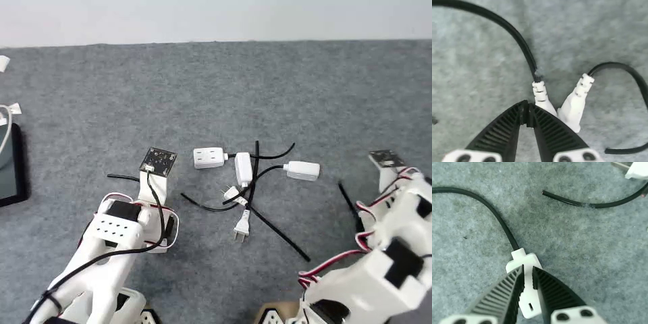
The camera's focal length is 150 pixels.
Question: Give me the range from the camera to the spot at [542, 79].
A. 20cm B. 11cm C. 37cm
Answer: B

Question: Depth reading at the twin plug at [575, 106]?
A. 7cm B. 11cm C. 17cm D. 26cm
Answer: B

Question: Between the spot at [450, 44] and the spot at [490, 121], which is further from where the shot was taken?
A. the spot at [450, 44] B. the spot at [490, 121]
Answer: B

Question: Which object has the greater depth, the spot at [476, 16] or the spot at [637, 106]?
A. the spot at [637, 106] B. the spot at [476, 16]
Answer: A

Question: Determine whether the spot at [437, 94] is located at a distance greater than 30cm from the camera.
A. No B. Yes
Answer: A

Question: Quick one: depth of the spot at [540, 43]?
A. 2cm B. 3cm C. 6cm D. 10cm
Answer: D

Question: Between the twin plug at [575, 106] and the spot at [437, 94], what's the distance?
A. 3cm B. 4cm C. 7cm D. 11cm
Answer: D

